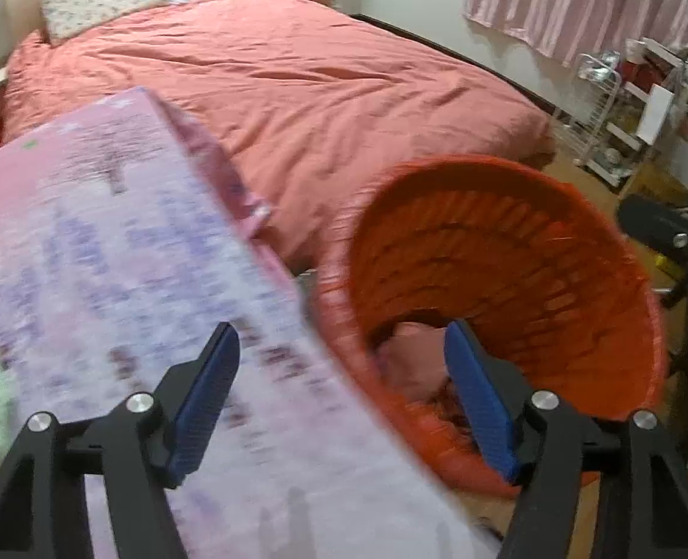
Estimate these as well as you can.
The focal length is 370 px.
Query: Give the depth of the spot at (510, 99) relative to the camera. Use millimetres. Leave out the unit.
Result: 935
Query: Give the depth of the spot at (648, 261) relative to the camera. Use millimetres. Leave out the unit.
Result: 1241
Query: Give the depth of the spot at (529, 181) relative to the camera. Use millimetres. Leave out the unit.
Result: 296
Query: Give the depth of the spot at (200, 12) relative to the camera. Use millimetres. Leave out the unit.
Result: 1261
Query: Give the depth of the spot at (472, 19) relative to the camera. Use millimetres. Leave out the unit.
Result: 1915
